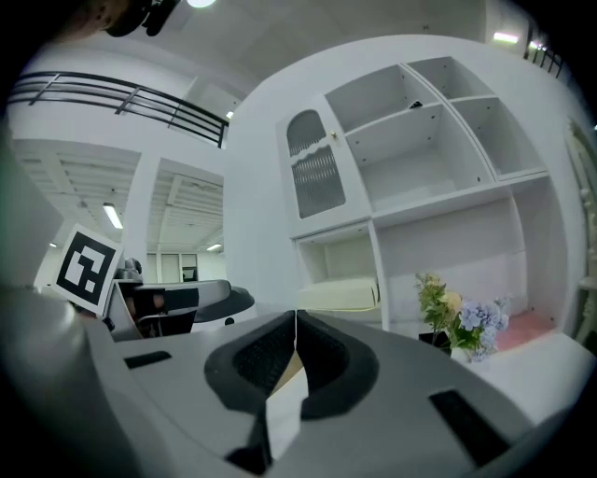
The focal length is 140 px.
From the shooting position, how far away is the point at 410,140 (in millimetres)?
409

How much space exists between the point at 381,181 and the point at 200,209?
2.74 metres

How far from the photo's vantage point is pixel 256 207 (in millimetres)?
1054

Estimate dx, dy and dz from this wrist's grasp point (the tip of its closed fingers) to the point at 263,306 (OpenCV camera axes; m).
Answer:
(-0.251, 0.432, 0.864)

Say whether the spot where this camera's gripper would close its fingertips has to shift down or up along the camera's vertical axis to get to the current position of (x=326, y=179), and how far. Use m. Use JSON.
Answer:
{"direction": "up", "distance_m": 0.258}

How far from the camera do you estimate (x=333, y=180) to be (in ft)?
1.42

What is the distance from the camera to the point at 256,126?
116.8 centimetres

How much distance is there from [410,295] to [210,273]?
5.86 meters

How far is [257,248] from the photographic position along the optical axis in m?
1.02

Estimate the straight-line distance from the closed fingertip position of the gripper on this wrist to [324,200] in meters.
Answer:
0.40

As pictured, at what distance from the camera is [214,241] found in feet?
13.24

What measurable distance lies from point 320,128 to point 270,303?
3.378 feet

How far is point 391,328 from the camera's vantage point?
489 millimetres

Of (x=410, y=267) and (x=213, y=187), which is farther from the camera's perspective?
(x=213, y=187)

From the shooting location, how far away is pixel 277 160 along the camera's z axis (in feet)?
3.06

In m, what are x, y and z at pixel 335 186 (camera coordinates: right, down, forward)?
(0.117, -0.175, 0.428)

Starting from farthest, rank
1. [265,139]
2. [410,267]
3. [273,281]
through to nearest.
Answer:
1. [265,139]
2. [273,281]
3. [410,267]

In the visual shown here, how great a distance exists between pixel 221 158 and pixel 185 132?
2.193 feet

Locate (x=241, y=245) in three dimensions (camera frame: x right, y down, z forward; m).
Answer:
(-0.493, 0.037, 1.161)

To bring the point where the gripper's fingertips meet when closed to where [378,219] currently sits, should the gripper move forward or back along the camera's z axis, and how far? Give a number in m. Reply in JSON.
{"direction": "forward", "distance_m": 0.289}

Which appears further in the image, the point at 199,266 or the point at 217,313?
the point at 199,266

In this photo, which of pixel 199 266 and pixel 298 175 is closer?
pixel 298 175

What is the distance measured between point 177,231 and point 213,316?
11.629ft

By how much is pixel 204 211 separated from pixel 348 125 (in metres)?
2.65

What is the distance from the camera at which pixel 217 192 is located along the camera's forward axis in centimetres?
200.6

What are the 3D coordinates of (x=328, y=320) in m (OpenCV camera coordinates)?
(0.021, 0.057, 0.091)

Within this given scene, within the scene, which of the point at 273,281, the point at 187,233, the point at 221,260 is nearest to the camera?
the point at 273,281
